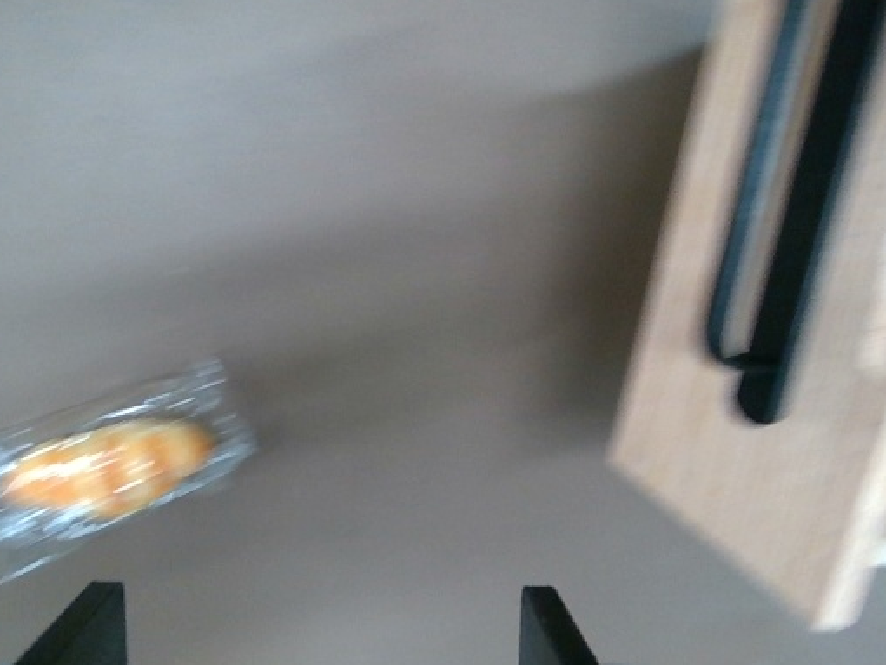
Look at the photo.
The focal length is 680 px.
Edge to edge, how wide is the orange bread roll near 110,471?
6.2 cm.

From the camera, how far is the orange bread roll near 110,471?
47.0 cm.

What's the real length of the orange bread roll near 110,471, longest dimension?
14.6 cm.

